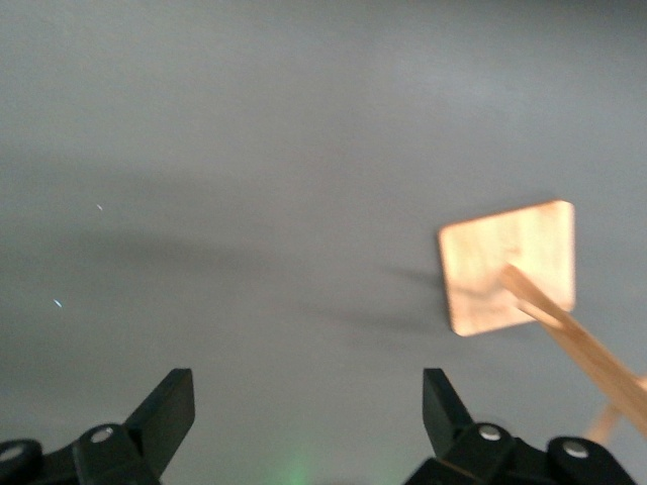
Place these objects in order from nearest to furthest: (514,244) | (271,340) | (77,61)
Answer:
1. (77,61)
2. (514,244)
3. (271,340)

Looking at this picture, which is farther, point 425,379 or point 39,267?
point 39,267

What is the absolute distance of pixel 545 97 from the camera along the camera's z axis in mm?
425

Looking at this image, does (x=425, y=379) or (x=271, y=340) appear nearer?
(x=425, y=379)

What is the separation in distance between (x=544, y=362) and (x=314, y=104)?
465 millimetres

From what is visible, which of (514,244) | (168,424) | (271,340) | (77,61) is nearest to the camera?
(168,424)

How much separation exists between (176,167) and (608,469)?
0.447 meters

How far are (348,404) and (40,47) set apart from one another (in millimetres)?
566

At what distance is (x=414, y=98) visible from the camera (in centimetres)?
42.3

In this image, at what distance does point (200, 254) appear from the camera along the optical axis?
47.9 cm

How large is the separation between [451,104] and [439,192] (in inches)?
3.86

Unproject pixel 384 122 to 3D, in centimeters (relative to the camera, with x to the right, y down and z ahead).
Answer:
(6.4, -13.4, 43.1)

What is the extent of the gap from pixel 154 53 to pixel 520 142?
1.343ft

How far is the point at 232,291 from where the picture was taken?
19.59 inches

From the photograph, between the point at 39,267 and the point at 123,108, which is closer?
the point at 123,108

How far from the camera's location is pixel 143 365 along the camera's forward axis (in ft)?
1.748

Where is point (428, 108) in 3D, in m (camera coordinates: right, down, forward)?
(0.111, -0.148, 0.427)

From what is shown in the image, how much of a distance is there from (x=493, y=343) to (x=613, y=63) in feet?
1.175

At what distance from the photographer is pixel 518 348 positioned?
536 millimetres

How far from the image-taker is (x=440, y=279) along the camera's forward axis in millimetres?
498

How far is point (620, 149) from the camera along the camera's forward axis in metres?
0.447

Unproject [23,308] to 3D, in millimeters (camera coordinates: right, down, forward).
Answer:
(-390, 83, 499)

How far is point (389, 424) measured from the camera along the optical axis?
577 millimetres
